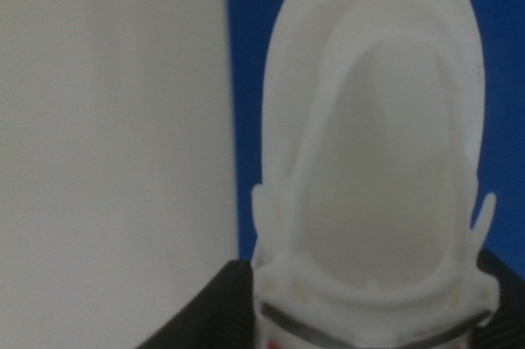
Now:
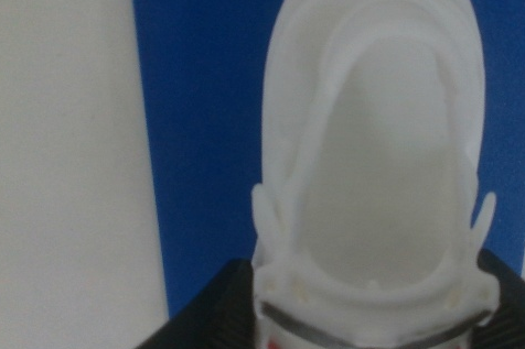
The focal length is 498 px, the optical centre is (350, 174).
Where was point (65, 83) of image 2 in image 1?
[174, 150]
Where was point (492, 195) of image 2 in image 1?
moved
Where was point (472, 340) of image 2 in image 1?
on the gripper
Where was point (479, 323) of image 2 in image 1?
on the gripper
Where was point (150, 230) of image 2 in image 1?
hidden
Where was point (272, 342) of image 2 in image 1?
moved
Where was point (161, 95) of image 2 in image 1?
[249, 164]
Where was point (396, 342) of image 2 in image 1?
moved
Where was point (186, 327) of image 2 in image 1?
on the gripper
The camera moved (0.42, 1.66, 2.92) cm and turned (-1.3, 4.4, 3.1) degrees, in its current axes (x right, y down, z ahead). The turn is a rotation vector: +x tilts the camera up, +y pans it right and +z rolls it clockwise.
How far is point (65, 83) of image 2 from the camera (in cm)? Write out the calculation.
In image 1: (174, 150)
Lens distortion: small
With the camera's turn undone = (174, 150) rotated by (1.3, -4.4, -3.1) degrees = (128, 149)
Disparity in y = 149 − 83 = 66 px
Pixels from centre = 149 − 174 = -25 px
Depth = (focal length × move down − pixels from centre × move ahead) ÷ disparity = (498 × 1.66 − (-25) × 2.92) ÷ 66 = (826.68 − (-73)) ÷ 66 = 899.68 ÷ 66 = 13.6 cm
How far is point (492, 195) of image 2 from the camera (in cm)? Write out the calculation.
In image 1: it moved, so can't triangulate
Depth ≈ 14.6 cm
